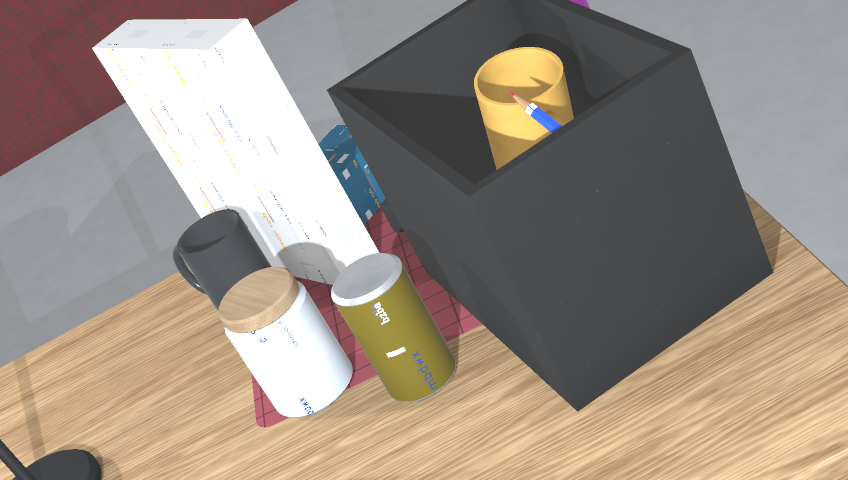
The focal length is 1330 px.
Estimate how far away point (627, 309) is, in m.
1.042
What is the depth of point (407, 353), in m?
1.123
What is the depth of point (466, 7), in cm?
121.7
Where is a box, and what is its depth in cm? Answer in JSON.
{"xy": [236, 138], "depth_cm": 128.3}
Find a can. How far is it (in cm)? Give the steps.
Location: (393, 327)
Edges: (355, 261), (434, 394)
Apparent span = sqrt((434 - 355)^2 + (394 - 261)^2) = 155 px
Actual span: about 13.4 cm
Distance = focal length * actual span / apparent span = 1330 * 13.4 / 155 = 115.0 cm
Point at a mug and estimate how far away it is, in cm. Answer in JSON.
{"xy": [220, 257], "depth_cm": 132.4}
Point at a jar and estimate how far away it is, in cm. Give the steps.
Location: (285, 342)
Edges: (243, 278), (328, 405)
Apparent span = sqrt((328 - 243)^2 + (405 - 278)^2) = 153 px
Actual span: about 13.7 cm
Distance = focal length * actual span / apparent span = 1330 * 13.7 / 153 = 119.1 cm
